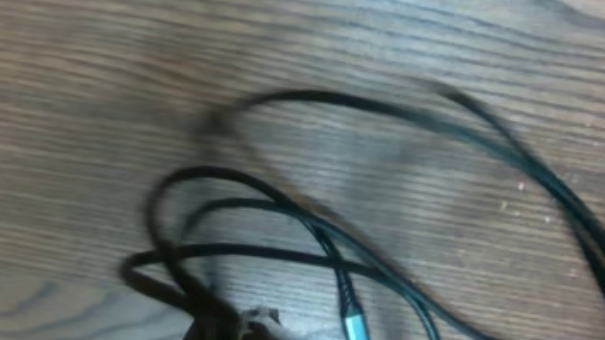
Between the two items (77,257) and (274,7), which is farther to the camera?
(77,257)

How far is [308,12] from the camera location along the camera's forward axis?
226 millimetres

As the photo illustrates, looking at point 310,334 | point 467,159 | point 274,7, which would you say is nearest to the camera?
point 274,7

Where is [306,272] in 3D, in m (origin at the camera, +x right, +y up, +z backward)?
(0.001, -0.047, -0.257)

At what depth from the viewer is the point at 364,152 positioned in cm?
24.3

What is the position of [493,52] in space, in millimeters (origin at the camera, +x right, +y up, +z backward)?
(76, 48, -234)

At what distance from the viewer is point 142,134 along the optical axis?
236 mm

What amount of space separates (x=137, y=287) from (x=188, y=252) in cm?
3.1

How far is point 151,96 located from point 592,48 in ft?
0.594

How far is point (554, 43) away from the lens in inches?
9.21

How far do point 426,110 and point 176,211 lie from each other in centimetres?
11.6

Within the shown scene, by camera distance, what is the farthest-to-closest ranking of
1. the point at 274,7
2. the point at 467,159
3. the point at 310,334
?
the point at 310,334
the point at 467,159
the point at 274,7

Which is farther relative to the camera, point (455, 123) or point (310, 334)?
point (310, 334)

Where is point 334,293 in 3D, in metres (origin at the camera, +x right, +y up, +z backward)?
(0.014, -0.056, -0.261)

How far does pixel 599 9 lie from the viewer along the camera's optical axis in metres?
0.231

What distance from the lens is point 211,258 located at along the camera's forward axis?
25.3 centimetres

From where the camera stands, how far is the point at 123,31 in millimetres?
224

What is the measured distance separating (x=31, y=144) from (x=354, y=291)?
160mm

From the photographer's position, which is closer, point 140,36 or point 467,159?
point 140,36

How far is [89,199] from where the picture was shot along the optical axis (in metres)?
0.243

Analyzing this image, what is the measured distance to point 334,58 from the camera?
0.231 metres

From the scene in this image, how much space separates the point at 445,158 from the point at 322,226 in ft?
0.198
